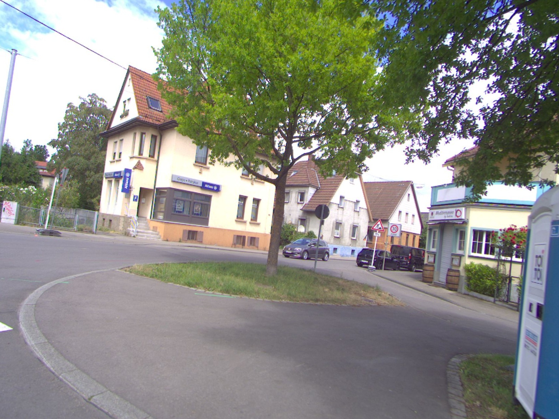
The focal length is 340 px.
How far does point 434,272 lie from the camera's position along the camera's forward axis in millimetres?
18100

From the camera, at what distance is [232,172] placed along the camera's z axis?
25911 mm

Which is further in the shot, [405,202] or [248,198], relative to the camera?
[405,202]

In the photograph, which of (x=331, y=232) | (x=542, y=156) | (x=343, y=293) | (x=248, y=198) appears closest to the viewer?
(x=542, y=156)

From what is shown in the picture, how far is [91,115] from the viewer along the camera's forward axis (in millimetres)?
45340

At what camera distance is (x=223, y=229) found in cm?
2540

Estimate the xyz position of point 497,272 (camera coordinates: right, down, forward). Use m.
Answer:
(8.76, 2.45, 14.28)

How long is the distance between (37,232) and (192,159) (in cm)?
1074

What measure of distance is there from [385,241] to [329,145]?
36779 millimetres

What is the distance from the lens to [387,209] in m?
43.8

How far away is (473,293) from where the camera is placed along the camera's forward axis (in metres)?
15.5

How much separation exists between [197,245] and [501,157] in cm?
1910

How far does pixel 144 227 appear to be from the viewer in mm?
23361

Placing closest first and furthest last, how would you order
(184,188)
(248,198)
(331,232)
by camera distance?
(184,188) → (248,198) → (331,232)

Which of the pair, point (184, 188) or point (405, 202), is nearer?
point (184, 188)

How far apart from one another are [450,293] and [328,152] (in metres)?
10.9

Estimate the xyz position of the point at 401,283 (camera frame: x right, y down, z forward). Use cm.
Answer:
(610, 359, 1755)

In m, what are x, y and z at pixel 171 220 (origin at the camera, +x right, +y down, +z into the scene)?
(-7.19, 0.69, 22.52)

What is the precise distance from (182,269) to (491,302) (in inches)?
491

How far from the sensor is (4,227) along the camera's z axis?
1491cm

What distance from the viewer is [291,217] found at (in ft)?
121

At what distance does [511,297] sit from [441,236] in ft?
13.4

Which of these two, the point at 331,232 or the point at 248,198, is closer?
the point at 248,198
